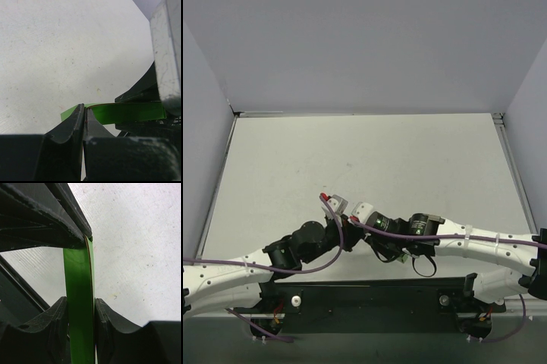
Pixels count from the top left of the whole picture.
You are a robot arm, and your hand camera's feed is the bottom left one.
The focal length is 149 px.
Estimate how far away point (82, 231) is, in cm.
9.6
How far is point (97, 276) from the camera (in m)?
0.269
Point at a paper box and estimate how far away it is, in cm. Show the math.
Pixel: (79, 269)
Edge pixels: (67, 301), (94, 299)
Size in pixels = sqrt((94 - 67)^2 + (301 - 299)^2) = 27 px
Physical size: about 2.3 cm
Distance from the camera = focal length * physical size / size in pixels = 149 * 2.3 / 27 = 12.7 cm
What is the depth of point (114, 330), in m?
0.067
